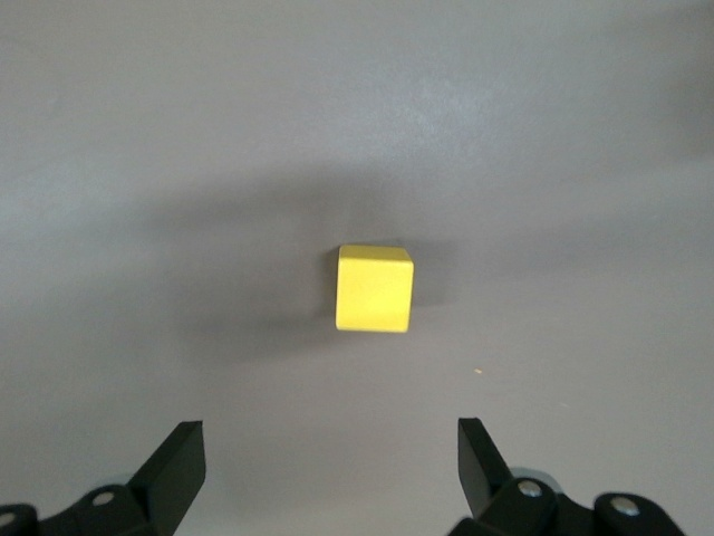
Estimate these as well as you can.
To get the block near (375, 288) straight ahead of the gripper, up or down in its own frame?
up

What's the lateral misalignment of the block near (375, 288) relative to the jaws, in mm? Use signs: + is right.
+22

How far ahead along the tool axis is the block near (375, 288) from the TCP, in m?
0.126

